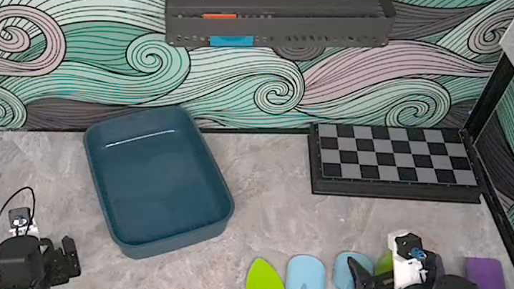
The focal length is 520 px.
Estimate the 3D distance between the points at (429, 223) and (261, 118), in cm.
44.1
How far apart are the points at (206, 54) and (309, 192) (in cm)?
37.1
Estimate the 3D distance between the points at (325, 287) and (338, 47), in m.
0.51
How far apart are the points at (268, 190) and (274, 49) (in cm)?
30.6
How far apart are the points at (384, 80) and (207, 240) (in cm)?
54.8
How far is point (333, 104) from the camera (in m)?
1.23
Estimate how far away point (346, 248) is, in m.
1.03
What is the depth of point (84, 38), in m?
1.09
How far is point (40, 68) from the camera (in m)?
1.14
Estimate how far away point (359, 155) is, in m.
1.14
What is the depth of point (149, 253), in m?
1.01
